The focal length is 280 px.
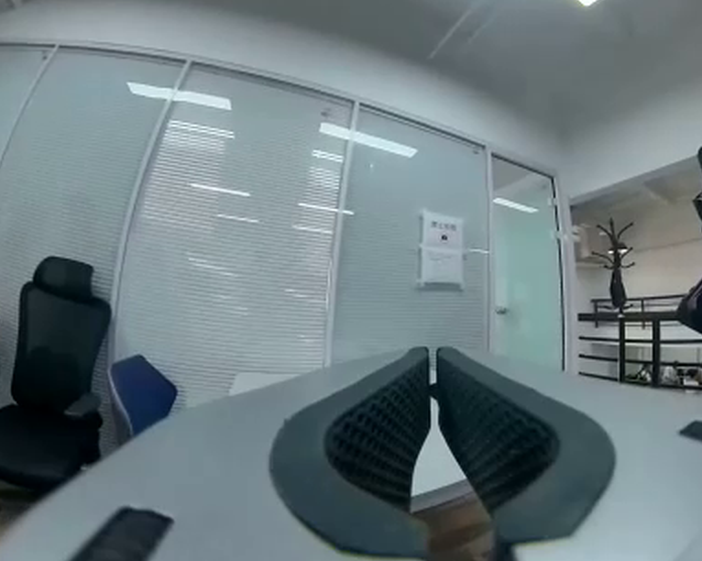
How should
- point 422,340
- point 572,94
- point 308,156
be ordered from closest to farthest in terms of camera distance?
point 308,156, point 422,340, point 572,94

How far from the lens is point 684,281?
2012 millimetres

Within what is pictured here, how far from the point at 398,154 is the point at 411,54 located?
920mm

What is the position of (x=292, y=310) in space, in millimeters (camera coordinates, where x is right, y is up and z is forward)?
(-294, -153, 1462)

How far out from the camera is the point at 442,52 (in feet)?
5.494

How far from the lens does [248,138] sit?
4.588ft

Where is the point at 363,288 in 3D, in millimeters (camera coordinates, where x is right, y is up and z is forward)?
(68, -46, 1554)

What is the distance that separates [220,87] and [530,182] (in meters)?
2.459

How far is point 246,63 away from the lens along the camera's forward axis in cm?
136.7

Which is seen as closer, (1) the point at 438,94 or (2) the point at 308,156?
(2) the point at 308,156

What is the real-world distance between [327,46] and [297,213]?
1.174m

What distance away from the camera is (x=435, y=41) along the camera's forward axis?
5.445 ft

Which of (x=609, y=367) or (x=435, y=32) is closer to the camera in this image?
(x=435, y=32)

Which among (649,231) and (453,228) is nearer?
(453,228)

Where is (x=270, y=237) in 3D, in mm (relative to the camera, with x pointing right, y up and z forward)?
(-413, 208, 1438)

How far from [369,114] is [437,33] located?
115.0 centimetres

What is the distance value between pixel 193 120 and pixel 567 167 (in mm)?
3104

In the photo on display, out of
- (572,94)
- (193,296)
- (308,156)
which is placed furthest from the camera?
(572,94)

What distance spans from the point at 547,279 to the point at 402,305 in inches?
55.60

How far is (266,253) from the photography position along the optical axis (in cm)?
143.4

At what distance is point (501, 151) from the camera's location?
71.30 inches

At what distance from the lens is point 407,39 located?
1.605 metres

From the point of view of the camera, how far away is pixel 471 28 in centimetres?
141.4
